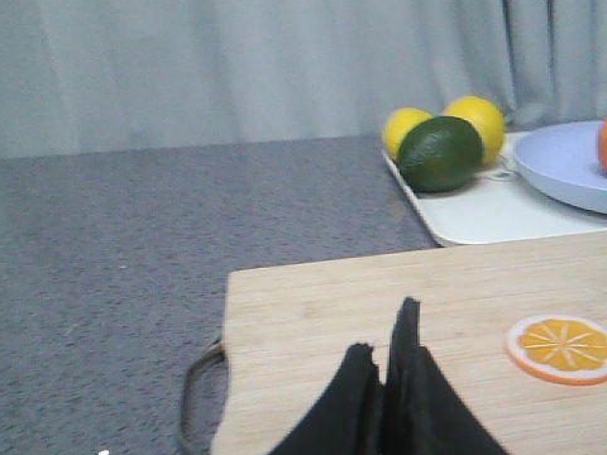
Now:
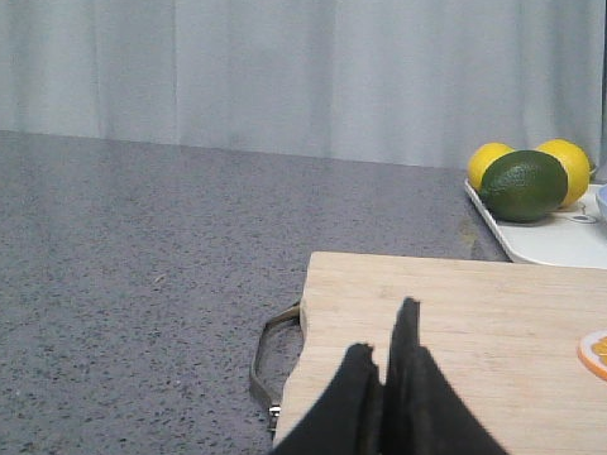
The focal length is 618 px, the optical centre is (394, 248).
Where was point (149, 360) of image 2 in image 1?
[71, 433]
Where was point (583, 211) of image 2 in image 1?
[504, 166]
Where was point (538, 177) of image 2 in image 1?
[451, 146]
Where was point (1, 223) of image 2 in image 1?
out of view
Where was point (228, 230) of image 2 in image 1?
[141, 254]
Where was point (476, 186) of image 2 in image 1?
[394, 159]
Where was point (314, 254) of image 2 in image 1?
[232, 275]
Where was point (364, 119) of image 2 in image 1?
[272, 97]
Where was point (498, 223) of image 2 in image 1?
[421, 197]
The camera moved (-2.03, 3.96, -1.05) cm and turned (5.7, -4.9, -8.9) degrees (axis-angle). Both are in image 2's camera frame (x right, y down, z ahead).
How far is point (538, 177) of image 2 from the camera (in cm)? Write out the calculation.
Same point in image 1: (451, 146)
Lens distortion: small
Without the rotation = (451, 146) rotated by (-5.7, 4.9, 8.9) degrees = (514, 221)
Shift in y = 221 − 177 = 44 px
Pixels from centre = 221 − 248 = -27 px
Depth = (focal length × move down − pixels from centre × move ahead) ÷ shift = (618 × 3.96 − (-27) × (-1.05)) ÷ 44 = (2447.28 − 28.35) ÷ 44 = 2418.93 ÷ 44 = 55.0 cm
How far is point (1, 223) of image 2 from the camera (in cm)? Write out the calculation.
Same point in image 1: out of view, so can't triangulate
Depth by eye ≈ 46.5 cm
